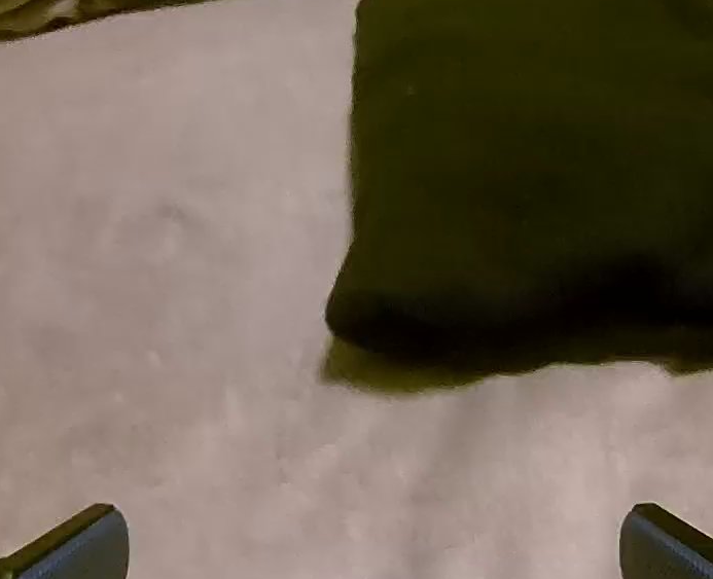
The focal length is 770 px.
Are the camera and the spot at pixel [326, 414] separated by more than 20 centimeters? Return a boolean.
True
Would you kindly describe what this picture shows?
A dark olive, cloth-like item rests on a pale pinkish-grey surface, with the two tips of a gripper visible at the bottom corners.
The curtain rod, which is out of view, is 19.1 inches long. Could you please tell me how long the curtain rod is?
19.1 inches
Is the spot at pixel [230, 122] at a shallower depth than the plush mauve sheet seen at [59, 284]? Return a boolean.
False
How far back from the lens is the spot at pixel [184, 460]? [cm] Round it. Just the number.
32
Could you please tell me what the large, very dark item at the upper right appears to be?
A dark piece of folded cloth or a cushion
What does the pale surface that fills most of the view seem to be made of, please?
Soft, plush fabric
